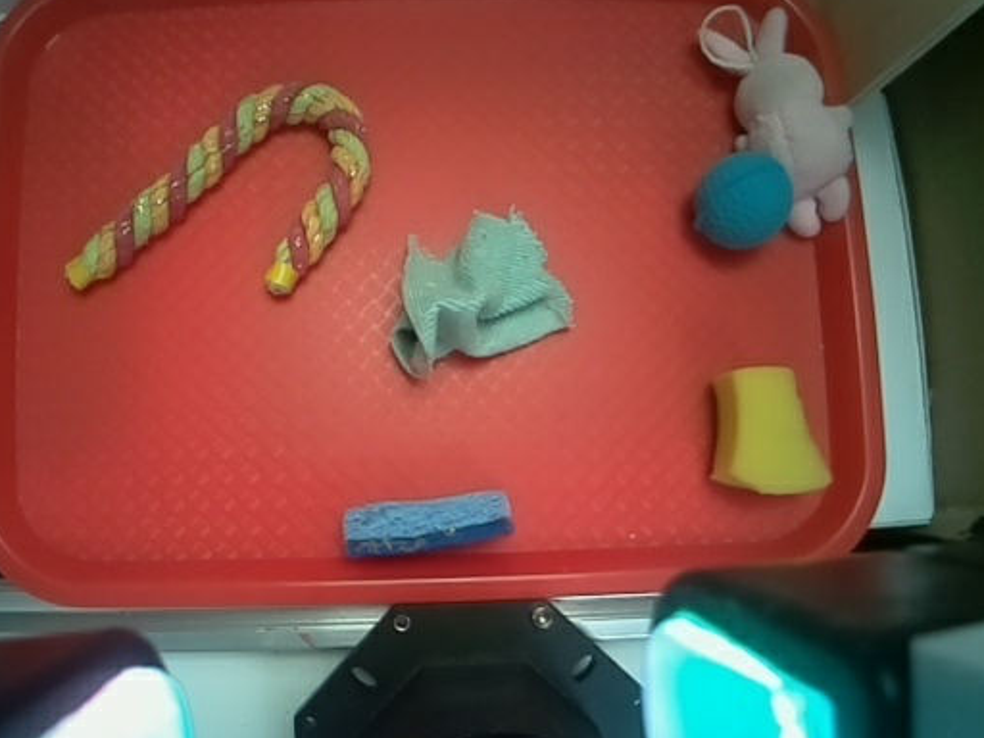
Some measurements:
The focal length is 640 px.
Q: Horizontal position check: is the blue ball right or left of the tray near <175, 429> in the image?
A: Right
Q: Seen in the photo, is the tray near <175, 429> positioned left or right of the pink bunny?
A: Left
Q: With the tray near <175, 429> as the fixed target, is the blue ball moved down or up in the image?
A: Down
Q: Would a 1.7 centimetres gap between the fingers be too small for the blue ball? True or false?
A: True
Q: To get the pink bunny onto the tray near <175, 429>, is the required image direction down or up?
A: Down
